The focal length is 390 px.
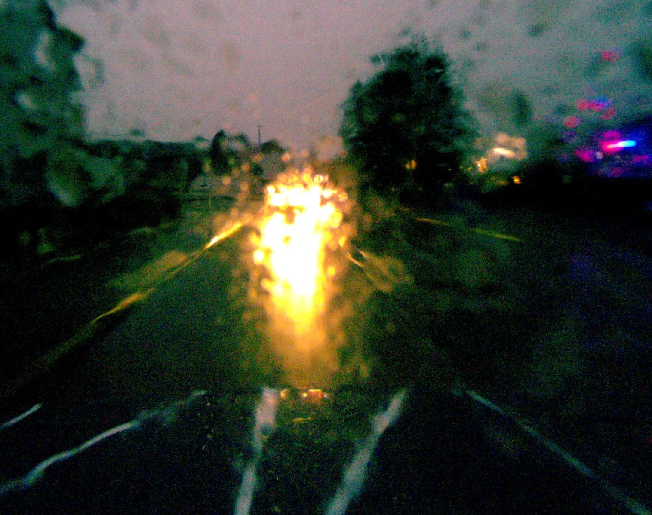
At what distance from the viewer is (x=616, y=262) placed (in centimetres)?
989

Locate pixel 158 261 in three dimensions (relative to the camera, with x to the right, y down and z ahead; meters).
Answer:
(-3.94, 0.12, 8.78)

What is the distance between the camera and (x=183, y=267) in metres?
8.25

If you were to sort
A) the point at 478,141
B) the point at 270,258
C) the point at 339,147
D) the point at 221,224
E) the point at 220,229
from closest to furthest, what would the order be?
the point at 270,258 → the point at 220,229 → the point at 221,224 → the point at 478,141 → the point at 339,147

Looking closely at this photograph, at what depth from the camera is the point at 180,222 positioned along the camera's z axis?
16334 mm

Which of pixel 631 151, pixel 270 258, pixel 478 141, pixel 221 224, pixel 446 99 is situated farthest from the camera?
pixel 478 141

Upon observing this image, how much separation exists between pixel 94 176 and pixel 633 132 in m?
28.9

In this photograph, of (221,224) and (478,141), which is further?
(478,141)

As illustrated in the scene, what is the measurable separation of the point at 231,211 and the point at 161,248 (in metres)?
16.3

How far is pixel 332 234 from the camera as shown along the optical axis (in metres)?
13.9

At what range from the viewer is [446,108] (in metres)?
38.6

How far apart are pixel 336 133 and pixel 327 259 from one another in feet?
140

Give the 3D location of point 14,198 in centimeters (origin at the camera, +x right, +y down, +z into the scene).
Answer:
(-1107, -198, 1234)

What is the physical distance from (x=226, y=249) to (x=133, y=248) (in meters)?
2.47

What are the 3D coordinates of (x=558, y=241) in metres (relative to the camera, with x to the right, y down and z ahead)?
(6.60, -0.55, 12.51)

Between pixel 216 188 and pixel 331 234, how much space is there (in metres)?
41.2

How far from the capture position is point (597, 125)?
71.2ft

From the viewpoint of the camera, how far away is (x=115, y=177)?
25.0m

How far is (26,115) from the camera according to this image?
41.4 feet

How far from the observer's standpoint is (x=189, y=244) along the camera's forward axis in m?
10.9

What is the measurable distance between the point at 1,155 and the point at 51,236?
25.6 feet

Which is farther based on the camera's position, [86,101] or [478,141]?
[478,141]

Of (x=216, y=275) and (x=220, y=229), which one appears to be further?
(x=220, y=229)
